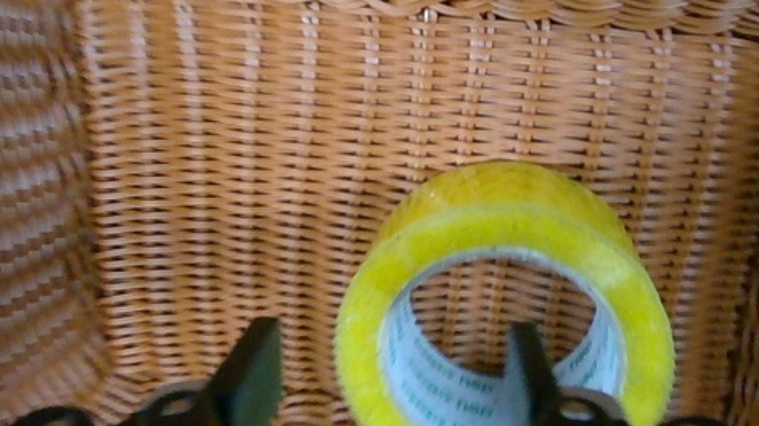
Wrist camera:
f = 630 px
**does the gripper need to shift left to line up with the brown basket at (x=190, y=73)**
Yes.

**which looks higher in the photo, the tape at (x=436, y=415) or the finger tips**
The finger tips.

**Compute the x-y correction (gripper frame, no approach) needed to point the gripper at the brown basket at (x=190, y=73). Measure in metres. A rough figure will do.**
Left by 0.08 metres, then up by 0.08 metres.

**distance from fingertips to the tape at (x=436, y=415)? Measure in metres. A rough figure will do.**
Roughly 0.08 metres.

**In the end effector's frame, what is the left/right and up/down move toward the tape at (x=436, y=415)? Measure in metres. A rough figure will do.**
Right by 0.01 metres, then down by 0.05 metres.

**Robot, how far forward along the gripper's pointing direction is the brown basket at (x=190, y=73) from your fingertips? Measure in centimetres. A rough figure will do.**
Roughly 9 centimetres.

